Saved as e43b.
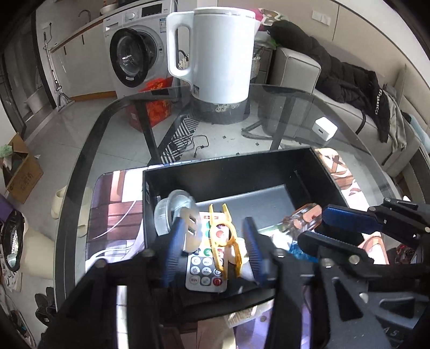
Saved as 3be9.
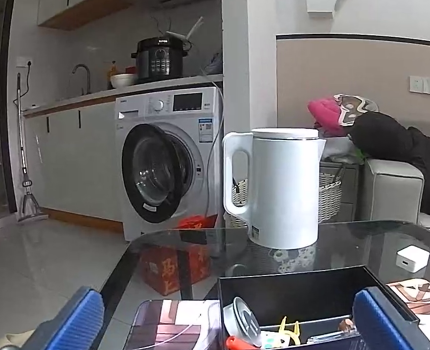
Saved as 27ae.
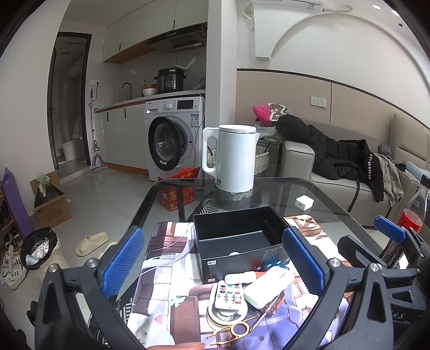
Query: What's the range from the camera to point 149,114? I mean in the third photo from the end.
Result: Around 32.2 centimeters.
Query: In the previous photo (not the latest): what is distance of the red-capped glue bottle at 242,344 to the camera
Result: 20.2 centimeters, roughly.
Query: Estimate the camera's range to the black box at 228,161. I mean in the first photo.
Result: Maybe 14.7 centimeters.
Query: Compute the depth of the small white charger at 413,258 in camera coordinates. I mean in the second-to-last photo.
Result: 41.3 centimeters from the camera.
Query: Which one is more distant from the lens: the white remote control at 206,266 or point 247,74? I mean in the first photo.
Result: Farther: point 247,74
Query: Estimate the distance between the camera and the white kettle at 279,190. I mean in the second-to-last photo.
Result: The camera is 54.0 centimeters from the white kettle at 279,190.
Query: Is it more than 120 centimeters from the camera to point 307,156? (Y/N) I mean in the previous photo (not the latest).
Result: N
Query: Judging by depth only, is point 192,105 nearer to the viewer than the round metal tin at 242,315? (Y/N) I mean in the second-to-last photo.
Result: N
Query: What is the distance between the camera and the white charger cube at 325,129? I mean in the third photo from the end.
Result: It's 28.2 centimeters away.
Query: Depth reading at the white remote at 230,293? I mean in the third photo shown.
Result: Roughly 19.9 centimeters.
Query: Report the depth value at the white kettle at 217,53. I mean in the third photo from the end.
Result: I'd say 25.8 centimeters.
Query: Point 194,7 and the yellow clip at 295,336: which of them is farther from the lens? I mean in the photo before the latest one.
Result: That would be point 194,7.
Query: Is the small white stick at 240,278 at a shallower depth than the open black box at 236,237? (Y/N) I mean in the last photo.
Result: Y
